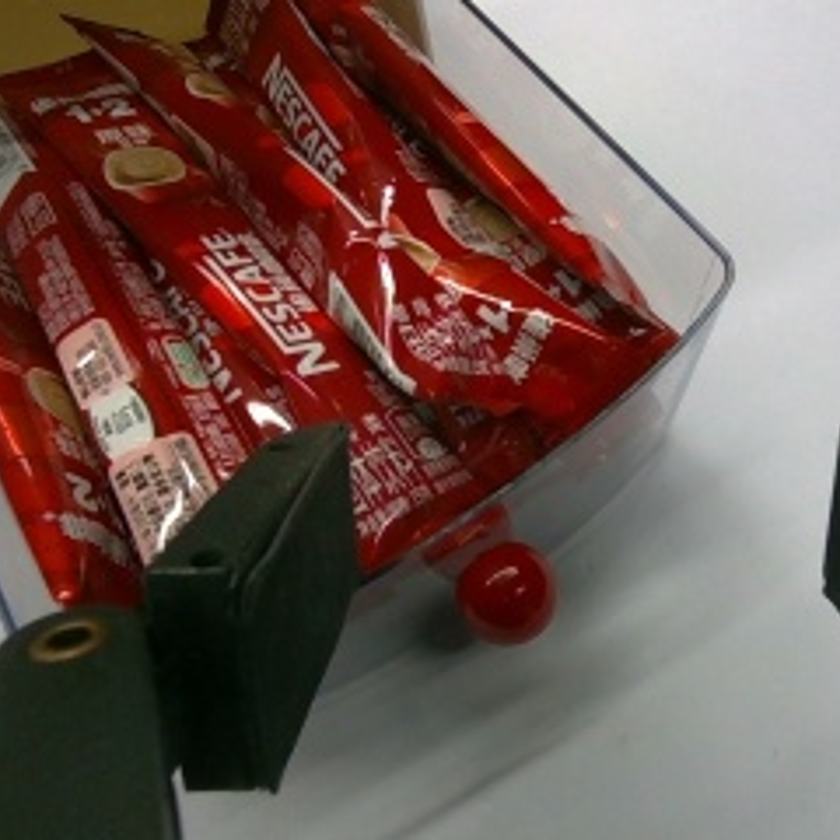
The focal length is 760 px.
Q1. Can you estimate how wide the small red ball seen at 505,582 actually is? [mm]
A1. about 16 mm

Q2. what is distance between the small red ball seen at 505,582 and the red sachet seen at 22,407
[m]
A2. about 0.083 m

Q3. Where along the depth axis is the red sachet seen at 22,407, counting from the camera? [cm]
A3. about 12.1 cm

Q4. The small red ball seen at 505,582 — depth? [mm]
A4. about 124 mm

